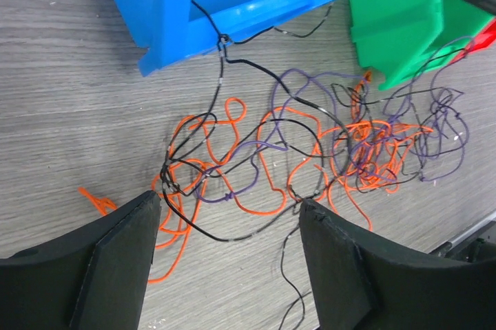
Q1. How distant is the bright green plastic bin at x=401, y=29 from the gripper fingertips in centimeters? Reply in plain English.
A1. From the end effector fingertips to the bright green plastic bin at x=401, y=29 it is 22.0 cm.

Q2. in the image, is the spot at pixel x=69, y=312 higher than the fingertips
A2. No.

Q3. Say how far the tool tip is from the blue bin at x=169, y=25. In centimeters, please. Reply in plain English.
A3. The straight-line distance between the gripper tips and the blue bin at x=169, y=25 is 8.4 cm.

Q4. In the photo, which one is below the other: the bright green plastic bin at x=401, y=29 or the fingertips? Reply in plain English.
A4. The fingertips appear below the bright green plastic bin at x=401, y=29 in the photo.

